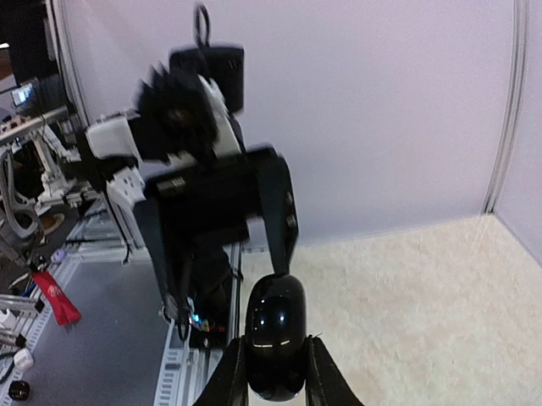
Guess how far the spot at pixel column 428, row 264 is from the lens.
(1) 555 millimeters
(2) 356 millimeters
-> (1)
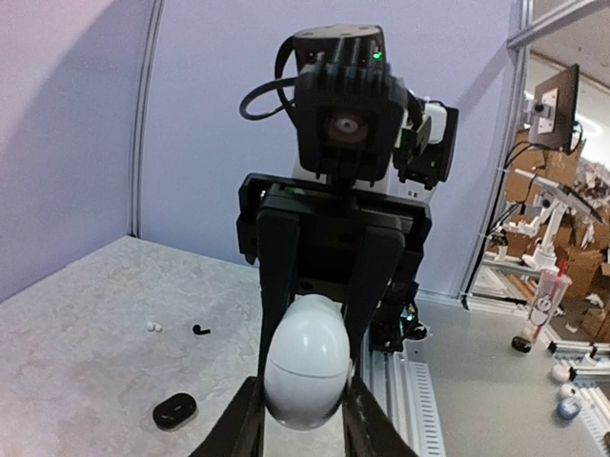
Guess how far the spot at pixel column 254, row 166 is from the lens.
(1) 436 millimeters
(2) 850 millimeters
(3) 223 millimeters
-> (2)
